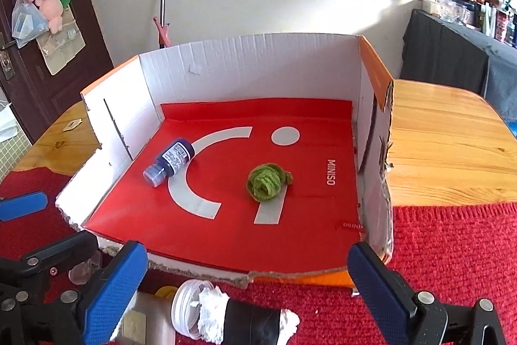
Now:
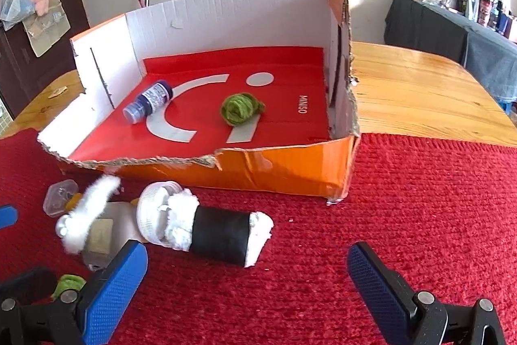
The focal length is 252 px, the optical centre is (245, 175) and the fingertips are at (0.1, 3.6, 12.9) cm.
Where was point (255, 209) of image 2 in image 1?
[283, 302]
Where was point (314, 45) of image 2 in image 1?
[342, 98]
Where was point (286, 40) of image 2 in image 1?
[312, 91]
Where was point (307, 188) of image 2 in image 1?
[333, 283]
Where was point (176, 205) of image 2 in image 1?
[207, 304]
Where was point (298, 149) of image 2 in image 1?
[331, 272]
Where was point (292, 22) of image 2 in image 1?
[319, 71]
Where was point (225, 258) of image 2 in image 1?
out of view
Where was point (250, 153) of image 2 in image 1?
[283, 277]
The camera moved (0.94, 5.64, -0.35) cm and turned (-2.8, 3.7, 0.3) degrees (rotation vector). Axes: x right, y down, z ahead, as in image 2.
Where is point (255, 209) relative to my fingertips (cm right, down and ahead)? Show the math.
Same point in image 1: (283, 302)
Lens distortion: too large to triangulate
Estimated depth ≈ 16.8 cm
Right of the camera = (x - centre x) · depth / focal length = (255 - 245) · 16.8 / 252 = 0.7 cm
Down from the camera = (y - centre y) · depth / focal length = (209 - 175) · 16.8 / 252 = 2.3 cm
From the fingertips = (right, down, depth) - fingertips = (0.7, 2.3, 16.8) - (0.1, 3.6, 12.9) = (0.6, -1.3, 3.9) cm
Would the fingertips close on that exact spot? no
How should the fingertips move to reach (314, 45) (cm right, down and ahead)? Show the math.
Same point in image 1: (342, 98)
Lens distortion: too large to triangulate
Estimated depth ≈ 27.5 cm
Right of the camera ≈ 8.5 cm
Down from the camera ≈ -16.0 cm
From the fingertips = (right, down, depth) - fingertips = (8.5, -16.0, 27.5) - (0.1, 3.6, 12.9) = (8.4, -19.6, 14.6) cm
Would the fingertips close on that exact spot? no
